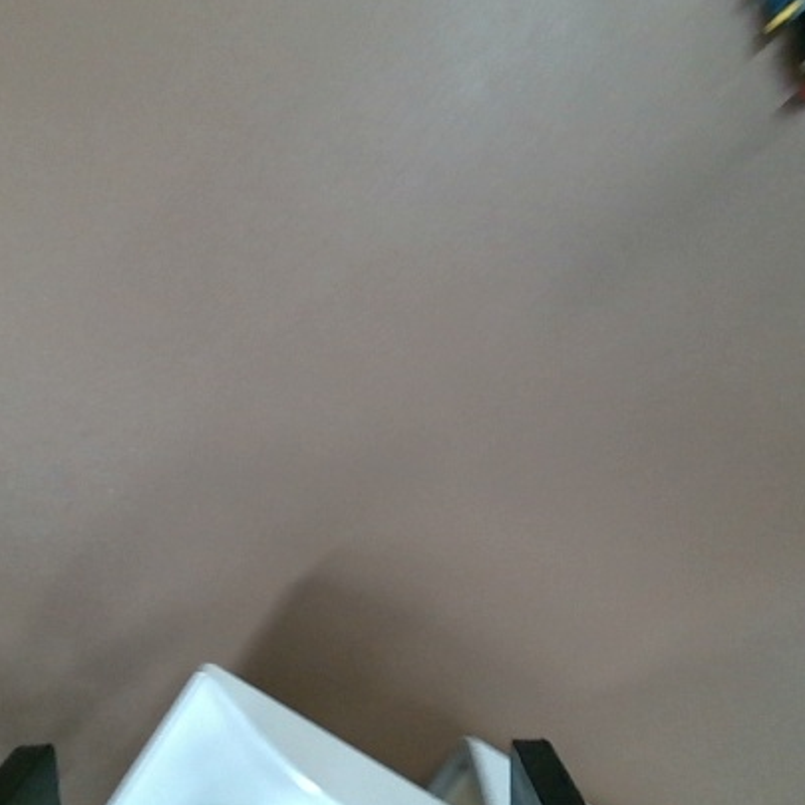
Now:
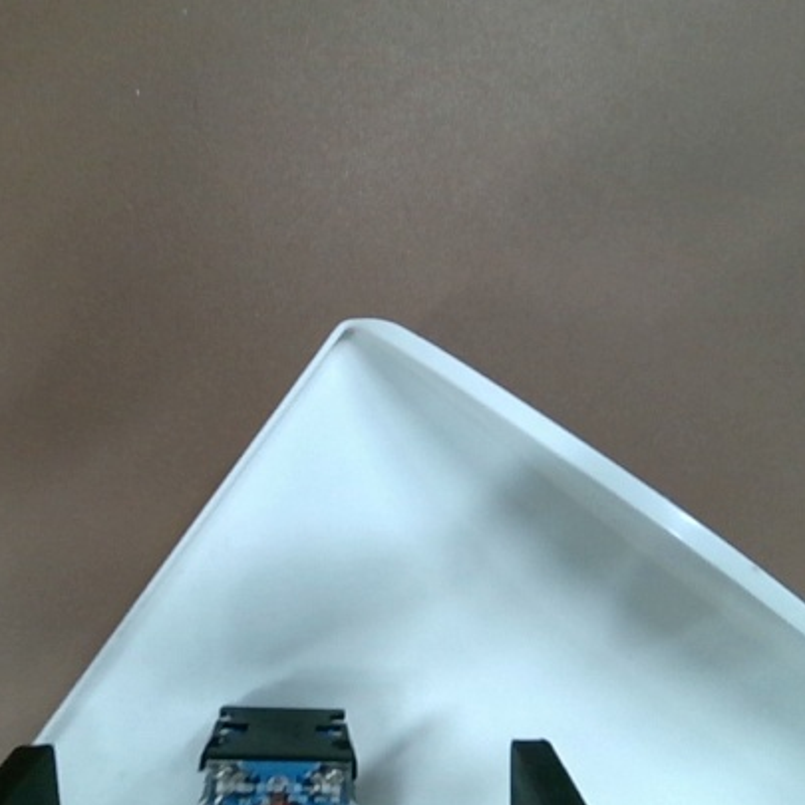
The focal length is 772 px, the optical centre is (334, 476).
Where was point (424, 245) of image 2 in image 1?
[273, 557]
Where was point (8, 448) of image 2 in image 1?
[62, 670]
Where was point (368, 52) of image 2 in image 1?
[233, 461]
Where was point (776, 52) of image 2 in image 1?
[464, 442]
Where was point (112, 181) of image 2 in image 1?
[103, 537]
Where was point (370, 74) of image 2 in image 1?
[235, 472]
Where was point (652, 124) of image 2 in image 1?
[396, 484]
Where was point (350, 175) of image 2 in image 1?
[229, 524]
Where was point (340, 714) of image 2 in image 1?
out of view
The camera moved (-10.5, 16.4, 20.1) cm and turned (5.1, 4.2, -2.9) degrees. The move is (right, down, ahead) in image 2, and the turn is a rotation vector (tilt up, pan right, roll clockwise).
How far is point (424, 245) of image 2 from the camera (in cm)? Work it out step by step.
Match in image 1: (273, 557)
Lens distortion: small
With the camera's turn undone = (273, 557) rotated by (-5.1, -4.2, 2.9) degrees = (209, 624)
Disparity in y = 624 - 245 = 379 px
Pixels from centre = 624 - 476 = 148 px
Depth = (focal length × move down - pixels from centre × move ahead) / disparity = (772 × 16.4 - 148 × 20.1) / 379 = (12660.8 - 2974.8) / 379 = 9686 / 379 = 25.6 cm
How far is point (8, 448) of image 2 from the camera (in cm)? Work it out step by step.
Match in image 1: (62, 670)
Lens distortion: small
With the camera's turn undone = (62, 670) rotated by (-5.1, -4.2, 2.9) degrees = (-24, 736)
Disparity in y = 736 - 448 = 288 px
Pixels from centre = 736 - 476 = 260 px
Depth = (focal length × move down - pixels from centre × move ahead) / disparity = (772 × 16.4 - 260 × 20.1) / 288 = (12660.8 - 5226) / 288 = 7434.8 / 288 = 25.8 cm
